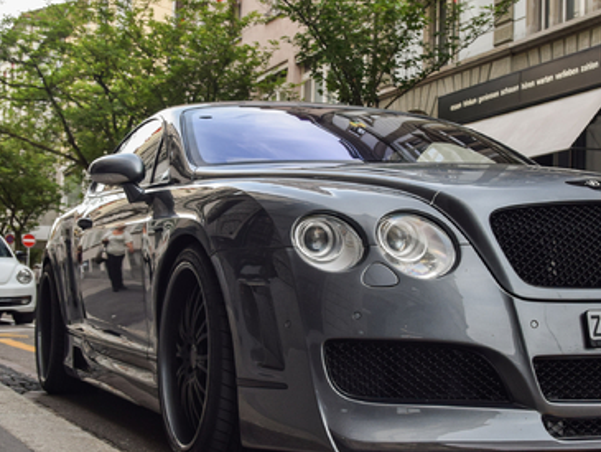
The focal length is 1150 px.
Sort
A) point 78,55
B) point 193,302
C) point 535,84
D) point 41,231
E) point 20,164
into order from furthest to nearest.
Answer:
1. point 41,231
2. point 20,164
3. point 78,55
4. point 535,84
5. point 193,302

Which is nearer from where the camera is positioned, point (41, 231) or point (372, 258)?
point (372, 258)

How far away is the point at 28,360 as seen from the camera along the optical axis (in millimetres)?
9451

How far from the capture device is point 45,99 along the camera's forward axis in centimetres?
2943

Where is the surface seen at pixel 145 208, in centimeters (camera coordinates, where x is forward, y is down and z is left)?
(472, -7, 63)

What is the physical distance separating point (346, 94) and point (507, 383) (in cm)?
1740

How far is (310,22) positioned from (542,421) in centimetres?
1723

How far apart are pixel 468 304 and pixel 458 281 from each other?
7cm

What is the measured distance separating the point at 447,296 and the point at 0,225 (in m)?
52.8

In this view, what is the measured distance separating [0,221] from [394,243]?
51.7m

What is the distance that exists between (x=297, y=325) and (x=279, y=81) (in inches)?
930

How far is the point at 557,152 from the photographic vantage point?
782 inches

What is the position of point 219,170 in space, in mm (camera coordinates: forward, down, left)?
(4333, -207, 303)

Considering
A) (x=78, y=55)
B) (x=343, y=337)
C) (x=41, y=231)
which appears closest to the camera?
(x=343, y=337)

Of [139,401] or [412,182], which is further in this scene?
[139,401]

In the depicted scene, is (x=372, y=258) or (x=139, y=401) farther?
(x=139, y=401)

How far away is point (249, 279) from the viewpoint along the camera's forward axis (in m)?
3.56

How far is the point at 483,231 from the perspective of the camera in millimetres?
3395

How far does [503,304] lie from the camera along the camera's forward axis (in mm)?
3321

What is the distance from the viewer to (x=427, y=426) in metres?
3.25

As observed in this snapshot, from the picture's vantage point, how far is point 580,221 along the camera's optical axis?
3.52 meters

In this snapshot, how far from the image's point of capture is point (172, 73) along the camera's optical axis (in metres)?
25.5

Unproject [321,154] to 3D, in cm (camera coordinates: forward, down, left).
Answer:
(448, -28, -8)
